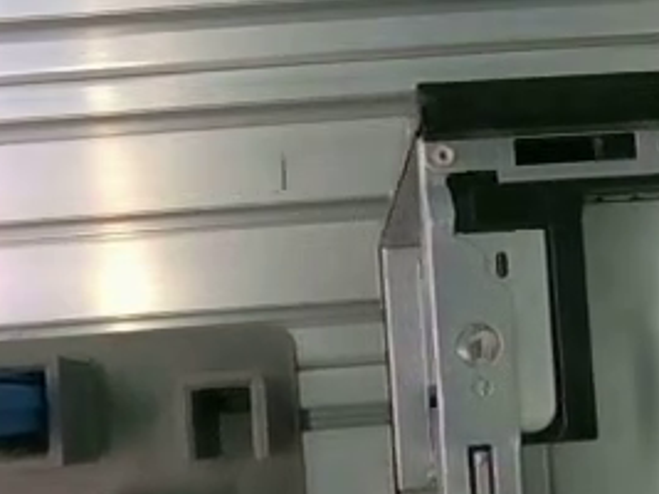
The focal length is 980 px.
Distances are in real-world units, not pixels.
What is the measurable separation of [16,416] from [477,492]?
0.166 m

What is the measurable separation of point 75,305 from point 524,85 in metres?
0.224

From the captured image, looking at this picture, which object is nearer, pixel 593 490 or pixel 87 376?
pixel 593 490

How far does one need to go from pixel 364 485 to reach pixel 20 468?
5.08 inches

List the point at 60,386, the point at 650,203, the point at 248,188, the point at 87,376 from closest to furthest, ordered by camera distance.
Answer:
the point at 650,203 → the point at 60,386 → the point at 87,376 → the point at 248,188

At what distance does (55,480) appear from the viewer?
0.362 metres

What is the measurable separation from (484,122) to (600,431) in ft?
0.239

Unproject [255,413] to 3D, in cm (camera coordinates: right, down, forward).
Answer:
(-2.5, 5.7, 33.0)

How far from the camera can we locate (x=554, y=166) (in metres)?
0.215

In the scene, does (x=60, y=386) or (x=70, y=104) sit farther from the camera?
(x=70, y=104)

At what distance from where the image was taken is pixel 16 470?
361mm

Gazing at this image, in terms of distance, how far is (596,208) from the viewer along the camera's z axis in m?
0.223

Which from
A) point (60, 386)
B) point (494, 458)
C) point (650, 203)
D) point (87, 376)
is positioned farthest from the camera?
point (87, 376)

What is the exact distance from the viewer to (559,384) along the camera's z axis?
0.678 feet

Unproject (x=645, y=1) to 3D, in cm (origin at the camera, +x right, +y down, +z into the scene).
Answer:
(12.6, -9.7, 39.9)

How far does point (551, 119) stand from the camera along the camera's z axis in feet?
0.708

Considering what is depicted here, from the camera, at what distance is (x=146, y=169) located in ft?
1.274

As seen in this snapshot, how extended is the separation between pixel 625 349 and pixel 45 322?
0.782 feet

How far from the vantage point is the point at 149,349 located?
1.221ft

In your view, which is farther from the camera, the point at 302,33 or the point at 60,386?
the point at 302,33

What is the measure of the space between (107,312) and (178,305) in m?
0.028

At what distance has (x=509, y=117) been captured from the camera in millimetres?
215

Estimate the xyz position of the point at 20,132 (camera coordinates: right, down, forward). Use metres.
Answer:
(-0.120, -0.044, 0.391)
